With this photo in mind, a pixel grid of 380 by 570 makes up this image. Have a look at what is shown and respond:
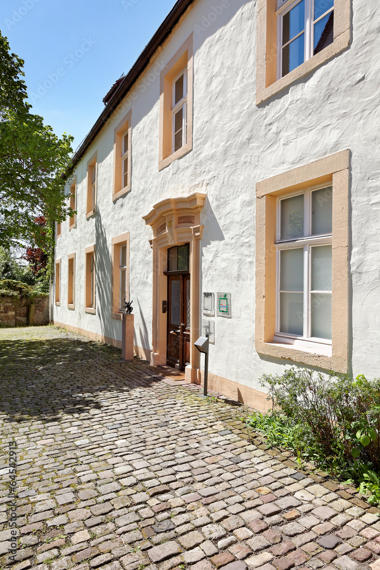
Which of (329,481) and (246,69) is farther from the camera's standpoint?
(246,69)

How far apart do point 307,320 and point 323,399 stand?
3.94 feet

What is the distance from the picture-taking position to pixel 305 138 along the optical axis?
442 cm

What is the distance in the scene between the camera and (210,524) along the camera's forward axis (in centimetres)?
273

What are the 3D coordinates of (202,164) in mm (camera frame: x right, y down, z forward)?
(221, -2125, 6637)

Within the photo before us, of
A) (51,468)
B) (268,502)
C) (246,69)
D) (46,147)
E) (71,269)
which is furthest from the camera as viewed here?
(71,269)

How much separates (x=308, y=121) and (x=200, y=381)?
4391mm

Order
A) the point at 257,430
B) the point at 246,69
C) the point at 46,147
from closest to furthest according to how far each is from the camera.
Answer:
the point at 257,430
the point at 246,69
the point at 46,147

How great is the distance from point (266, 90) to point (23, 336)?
13.2m

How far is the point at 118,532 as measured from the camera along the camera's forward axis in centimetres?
265

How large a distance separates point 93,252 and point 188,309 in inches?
290

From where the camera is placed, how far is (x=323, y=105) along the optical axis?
4.18 meters

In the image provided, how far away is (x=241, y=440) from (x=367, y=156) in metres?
3.26

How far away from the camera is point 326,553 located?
7.97ft

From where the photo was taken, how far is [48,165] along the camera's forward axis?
453 inches

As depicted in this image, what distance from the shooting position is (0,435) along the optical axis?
174 inches

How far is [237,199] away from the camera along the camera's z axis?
221 inches

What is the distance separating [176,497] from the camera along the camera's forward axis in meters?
3.10

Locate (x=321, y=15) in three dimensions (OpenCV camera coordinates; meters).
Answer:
(1.56, -3.21, 4.49)

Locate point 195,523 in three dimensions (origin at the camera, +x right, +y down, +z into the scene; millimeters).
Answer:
(42, 1737, 2742)

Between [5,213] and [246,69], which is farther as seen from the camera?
[5,213]

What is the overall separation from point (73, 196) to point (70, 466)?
14.2m
